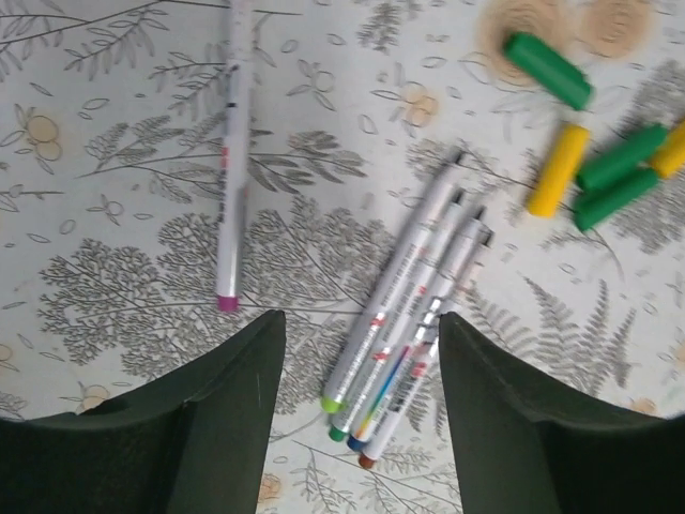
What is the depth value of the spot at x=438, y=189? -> ~19.5 cm.
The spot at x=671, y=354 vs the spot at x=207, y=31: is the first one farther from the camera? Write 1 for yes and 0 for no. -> 1
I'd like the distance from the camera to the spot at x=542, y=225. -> ~21.3 cm.
